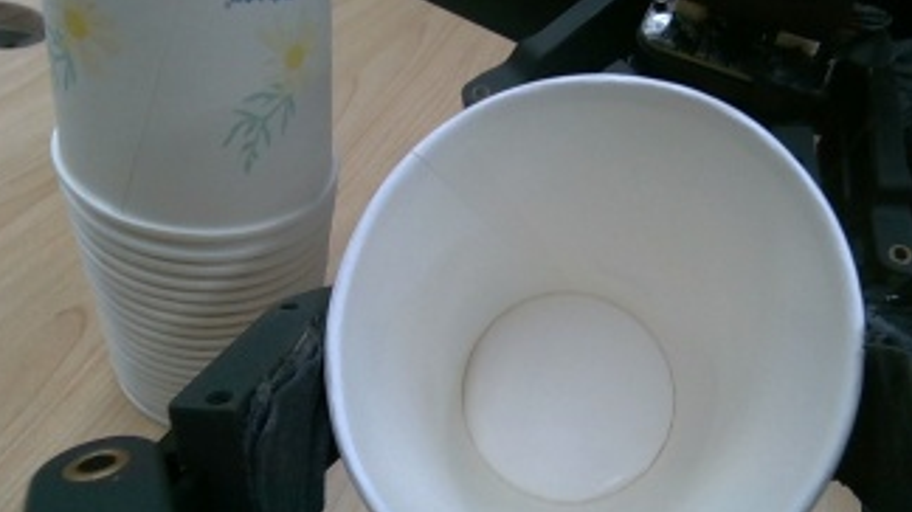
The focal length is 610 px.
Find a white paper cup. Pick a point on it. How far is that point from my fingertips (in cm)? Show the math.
Where the fingertips would meet: at (566, 326), depth: about 11.2 cm
White paper cup: at (592, 336), depth: about 12.7 cm
Ahead = object depth - fingertip depth = 12.7 - 11.2 = 1.5 cm
Right of the fingertips: about 0.7 cm
Down from the fingertips: about 0.2 cm
Straight-line distance = sqrt(ahead^2 + right^2 + down^2) = sqrt(1.5^2 + 0.7^2 + 0.2^2) = 1.7 cm
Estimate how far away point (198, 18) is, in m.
0.120
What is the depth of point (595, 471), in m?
0.120
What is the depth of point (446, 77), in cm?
43.4
